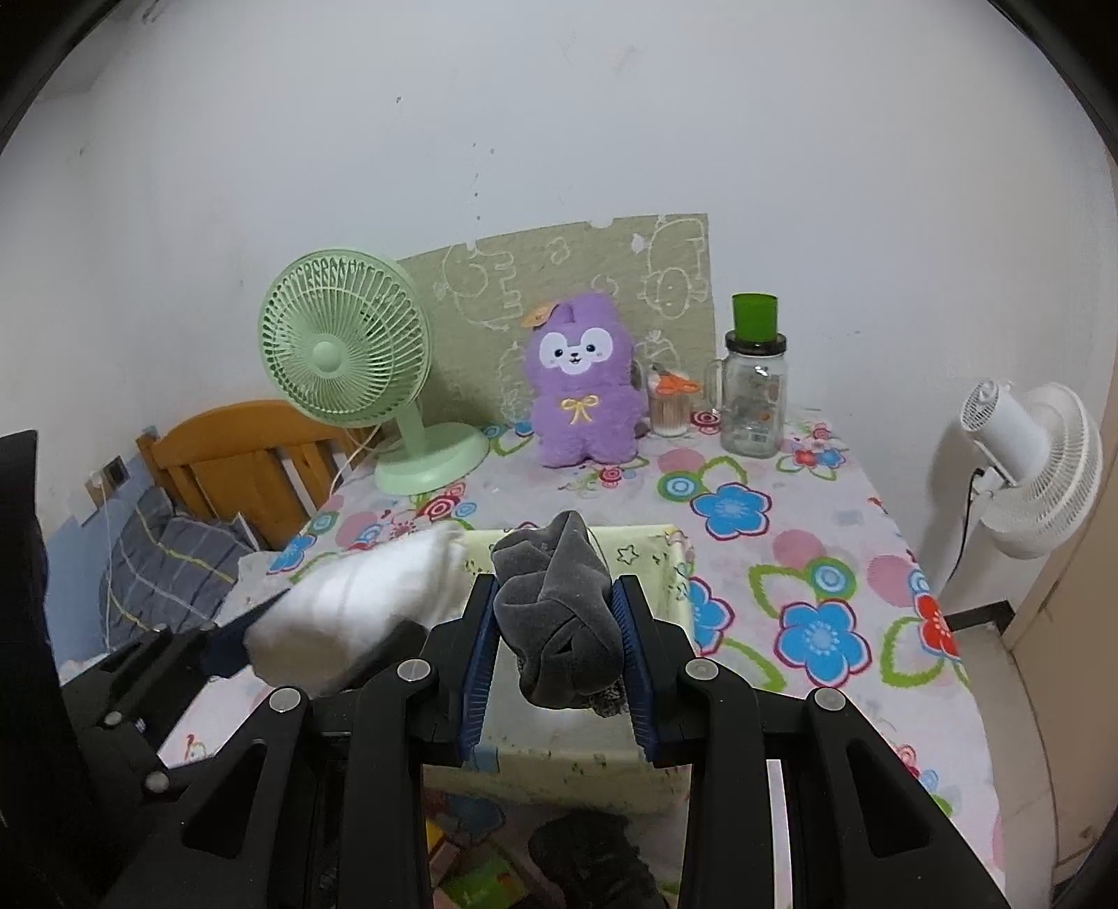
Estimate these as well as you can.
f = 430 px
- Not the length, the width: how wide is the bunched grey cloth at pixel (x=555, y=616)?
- Something like 2.8 cm.
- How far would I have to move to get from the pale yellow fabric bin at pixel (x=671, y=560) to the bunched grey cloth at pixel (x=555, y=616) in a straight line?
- That's roughly 15.8 cm.
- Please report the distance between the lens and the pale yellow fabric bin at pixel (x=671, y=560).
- Close to 24.1 cm.
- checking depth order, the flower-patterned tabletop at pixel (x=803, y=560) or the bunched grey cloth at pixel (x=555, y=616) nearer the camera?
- The bunched grey cloth is closer.
